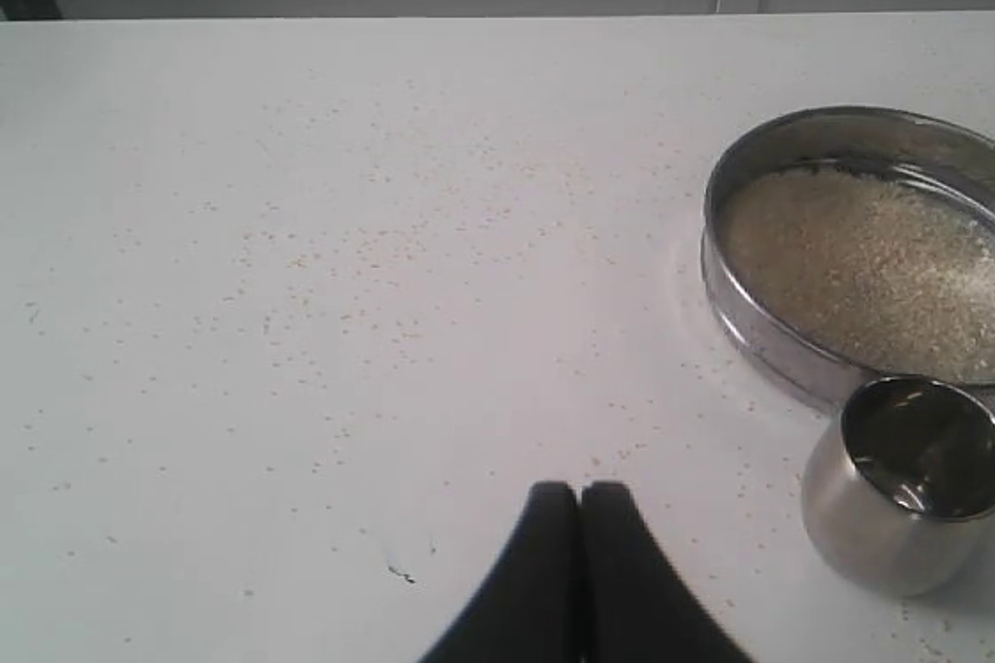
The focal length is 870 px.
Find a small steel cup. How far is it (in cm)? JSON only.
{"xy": [912, 468], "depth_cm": 38.9}
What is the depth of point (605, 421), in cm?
42.9
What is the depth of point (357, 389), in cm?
43.8
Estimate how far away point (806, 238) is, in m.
0.516
